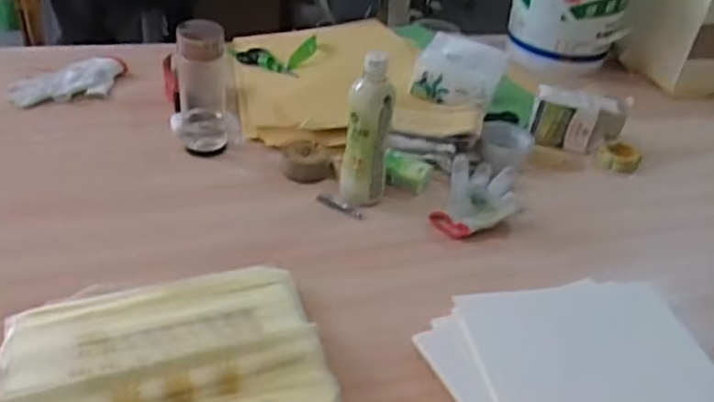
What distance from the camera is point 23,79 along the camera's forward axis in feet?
3.667

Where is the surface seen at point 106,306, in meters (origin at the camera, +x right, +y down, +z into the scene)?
(-0.267, 0.112, 0.710)

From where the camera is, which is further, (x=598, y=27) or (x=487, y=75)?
(x=598, y=27)

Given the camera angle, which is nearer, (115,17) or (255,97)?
(255,97)

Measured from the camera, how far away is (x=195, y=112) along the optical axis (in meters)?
0.981

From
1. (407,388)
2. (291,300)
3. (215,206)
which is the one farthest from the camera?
(215,206)

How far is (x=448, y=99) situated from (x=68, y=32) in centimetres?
148.8

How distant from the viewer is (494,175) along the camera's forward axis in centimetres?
101.1

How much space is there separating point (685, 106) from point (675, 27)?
16.3 cm

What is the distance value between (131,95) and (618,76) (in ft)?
3.121

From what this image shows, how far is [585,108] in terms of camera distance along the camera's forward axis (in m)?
1.057

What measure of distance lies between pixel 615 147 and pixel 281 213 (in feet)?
1.737

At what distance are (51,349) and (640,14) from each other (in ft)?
3.874

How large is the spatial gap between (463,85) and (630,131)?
29.4 cm

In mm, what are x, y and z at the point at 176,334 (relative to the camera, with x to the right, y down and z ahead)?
(-183, 136, 676)

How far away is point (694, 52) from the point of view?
1266 mm

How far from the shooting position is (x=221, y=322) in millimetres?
703

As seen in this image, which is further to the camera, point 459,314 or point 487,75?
point 487,75

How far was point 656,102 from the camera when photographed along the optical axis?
52.75 inches

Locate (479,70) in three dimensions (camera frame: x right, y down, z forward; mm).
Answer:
(205, -219, 1115)

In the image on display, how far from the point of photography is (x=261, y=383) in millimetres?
628

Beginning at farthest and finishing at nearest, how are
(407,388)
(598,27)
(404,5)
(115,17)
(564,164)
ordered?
(115,17) > (404,5) > (598,27) > (564,164) > (407,388)

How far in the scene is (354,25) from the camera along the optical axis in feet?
4.234
